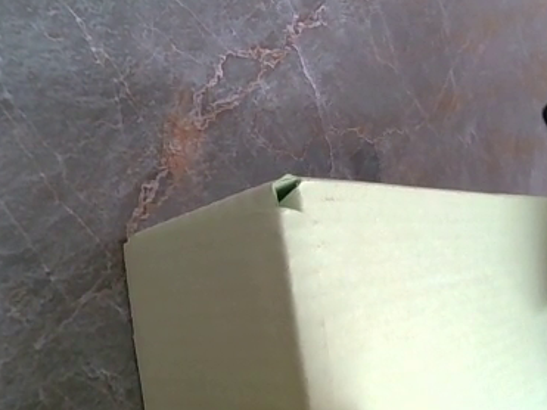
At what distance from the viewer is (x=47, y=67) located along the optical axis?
0.337 ft

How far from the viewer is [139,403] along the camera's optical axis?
0.340 ft

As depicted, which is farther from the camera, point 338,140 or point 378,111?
point 378,111

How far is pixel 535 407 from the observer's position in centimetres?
14.3

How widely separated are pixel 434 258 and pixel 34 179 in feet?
0.25

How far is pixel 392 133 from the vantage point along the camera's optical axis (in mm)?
217

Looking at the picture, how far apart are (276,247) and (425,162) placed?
0.17 m

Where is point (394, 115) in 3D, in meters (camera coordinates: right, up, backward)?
(0.046, 0.033, -0.221)

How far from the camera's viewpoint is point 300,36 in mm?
175

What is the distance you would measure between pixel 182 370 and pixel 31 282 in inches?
1.11

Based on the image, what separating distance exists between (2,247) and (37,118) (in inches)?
0.91

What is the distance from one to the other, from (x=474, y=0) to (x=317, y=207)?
0.30 m

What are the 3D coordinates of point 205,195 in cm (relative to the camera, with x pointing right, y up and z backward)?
(-1.5, 0.2, -12.9)

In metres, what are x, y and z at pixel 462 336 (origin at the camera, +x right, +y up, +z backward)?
(0.039, -0.028, -0.119)

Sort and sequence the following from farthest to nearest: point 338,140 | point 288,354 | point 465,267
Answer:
point 338,140 → point 465,267 → point 288,354

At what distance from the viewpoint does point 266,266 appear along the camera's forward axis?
83 mm

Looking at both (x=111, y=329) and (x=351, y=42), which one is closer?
(x=111, y=329)

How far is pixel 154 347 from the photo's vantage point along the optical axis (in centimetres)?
10.1

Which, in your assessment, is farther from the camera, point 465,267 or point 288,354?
point 465,267

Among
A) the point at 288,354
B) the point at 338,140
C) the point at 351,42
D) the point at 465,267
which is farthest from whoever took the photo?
the point at 351,42

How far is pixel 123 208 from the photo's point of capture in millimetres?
110

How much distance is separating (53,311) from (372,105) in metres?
0.14

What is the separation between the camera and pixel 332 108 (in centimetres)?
18.3
